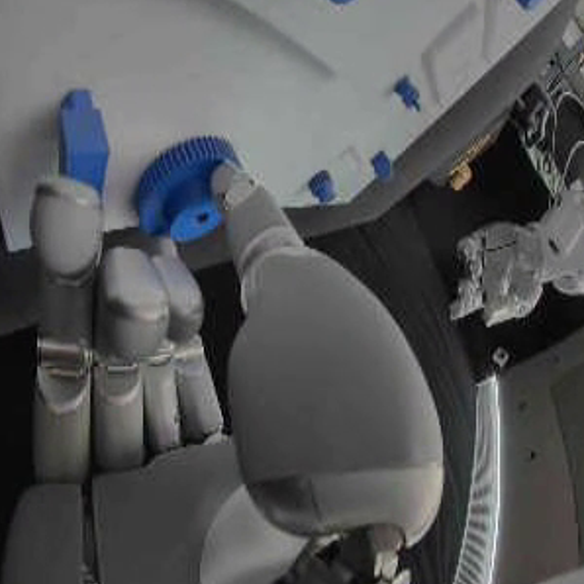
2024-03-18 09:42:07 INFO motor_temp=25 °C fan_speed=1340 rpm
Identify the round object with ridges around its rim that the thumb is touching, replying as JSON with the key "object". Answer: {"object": "gear"}
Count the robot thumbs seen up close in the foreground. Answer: One thumb
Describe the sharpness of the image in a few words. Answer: Slightly soft and grainy
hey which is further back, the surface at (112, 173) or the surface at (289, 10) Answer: The surface at (112, 173).
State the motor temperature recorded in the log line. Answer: 25 °C
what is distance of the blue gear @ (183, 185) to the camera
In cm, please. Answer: Approx. 11.8 centimeters.
